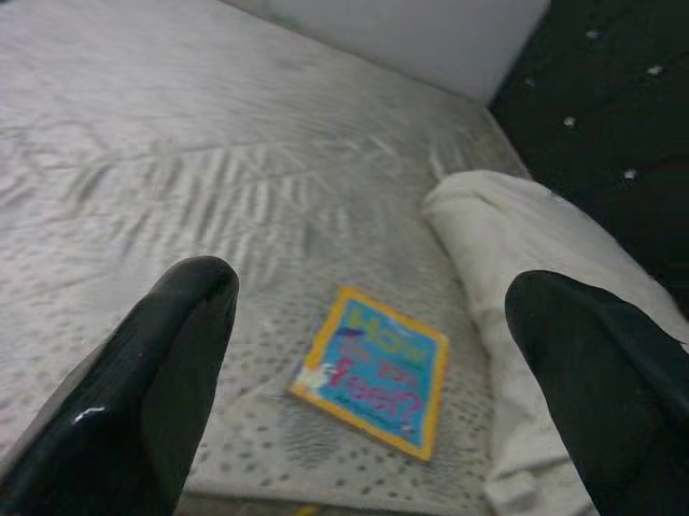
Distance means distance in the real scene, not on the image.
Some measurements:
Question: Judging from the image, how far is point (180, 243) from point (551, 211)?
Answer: Looks like 58.0cm.

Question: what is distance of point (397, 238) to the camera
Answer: 77.1cm.

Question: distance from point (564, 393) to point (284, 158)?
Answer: Around 77.7cm, point to point.

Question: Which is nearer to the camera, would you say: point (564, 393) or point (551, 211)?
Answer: Point (564, 393) is the nearer one.

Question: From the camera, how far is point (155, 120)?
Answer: 74.4cm or so.

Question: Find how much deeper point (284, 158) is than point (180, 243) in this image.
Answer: The gap is 24.6cm.

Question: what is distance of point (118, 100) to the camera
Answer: Point (118, 100) sits about 75.0cm away.

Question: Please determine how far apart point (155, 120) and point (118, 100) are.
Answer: 7.7cm

